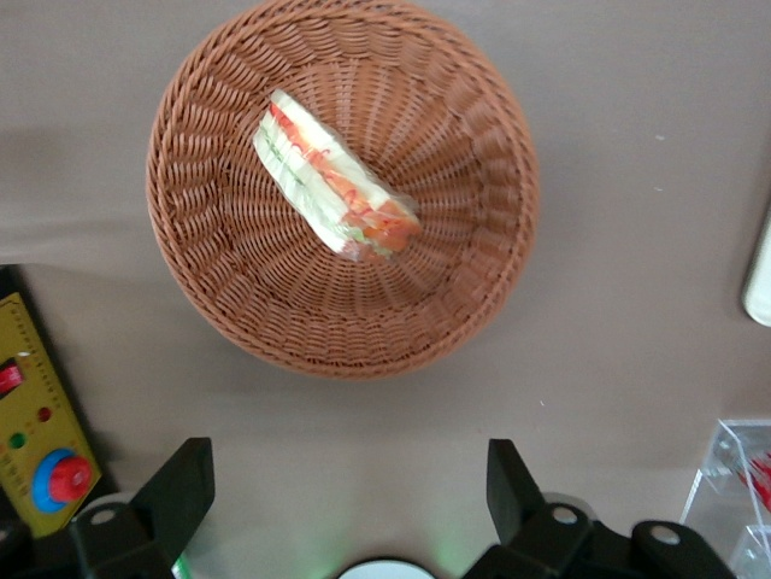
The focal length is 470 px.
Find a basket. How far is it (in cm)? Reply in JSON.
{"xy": [241, 303], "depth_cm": 40.7}
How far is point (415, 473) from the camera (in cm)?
53.6
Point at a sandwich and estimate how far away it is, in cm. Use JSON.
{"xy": [335, 194], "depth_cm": 28.5}
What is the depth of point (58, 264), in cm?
42.9
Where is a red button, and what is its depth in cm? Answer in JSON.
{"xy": [71, 479], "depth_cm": 44.5}
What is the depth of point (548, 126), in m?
0.37
